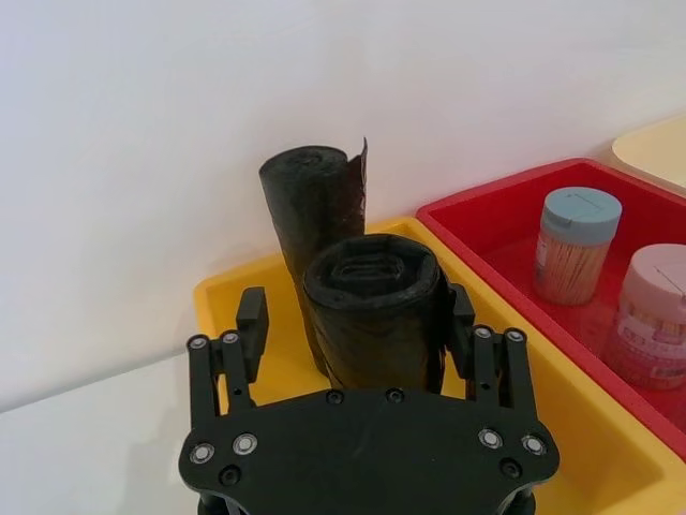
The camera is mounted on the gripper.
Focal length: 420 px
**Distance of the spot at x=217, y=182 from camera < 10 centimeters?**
no

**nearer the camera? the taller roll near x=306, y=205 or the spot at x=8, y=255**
the taller roll near x=306, y=205

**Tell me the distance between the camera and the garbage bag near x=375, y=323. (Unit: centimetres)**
around 14.9 centimeters

